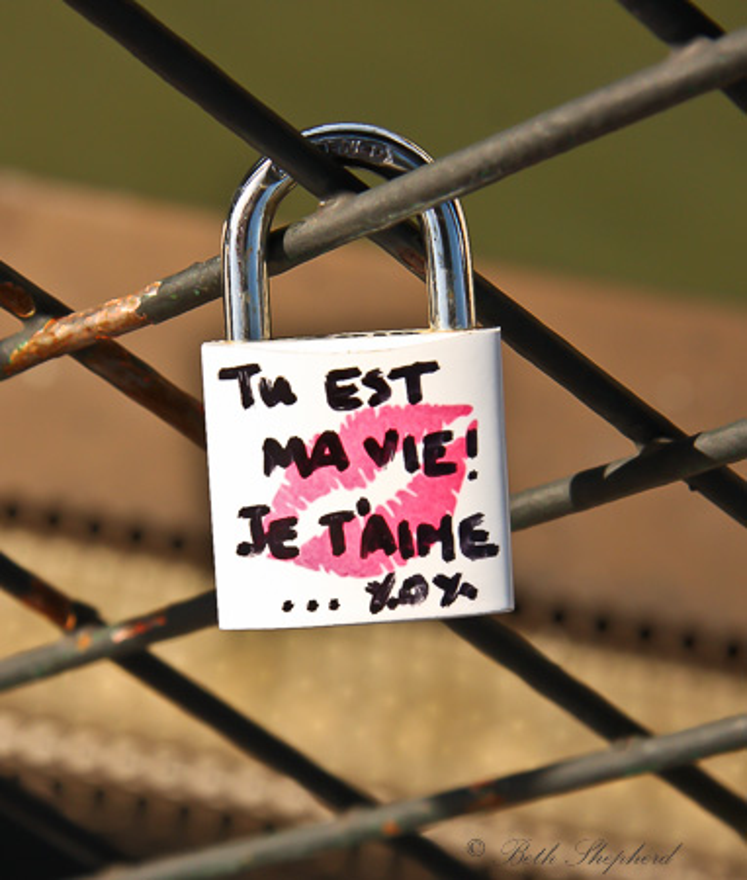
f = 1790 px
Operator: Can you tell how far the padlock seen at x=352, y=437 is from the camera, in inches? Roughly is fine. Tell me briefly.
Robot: The distance from the camera to the padlock seen at x=352, y=437 is 10 inches.
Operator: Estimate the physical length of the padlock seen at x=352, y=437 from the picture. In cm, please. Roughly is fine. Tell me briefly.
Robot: End to end, the padlock seen at x=352, y=437 spans about 7 centimetres.
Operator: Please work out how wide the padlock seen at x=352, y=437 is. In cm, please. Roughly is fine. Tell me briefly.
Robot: From the image, the width of the padlock seen at x=352, y=437 is estimated at 4 centimetres.
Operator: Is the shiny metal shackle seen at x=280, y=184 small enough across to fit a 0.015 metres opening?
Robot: No.
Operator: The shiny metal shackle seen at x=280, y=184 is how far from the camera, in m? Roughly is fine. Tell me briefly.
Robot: From the lens, the shiny metal shackle seen at x=280, y=184 is about 0.26 metres away.
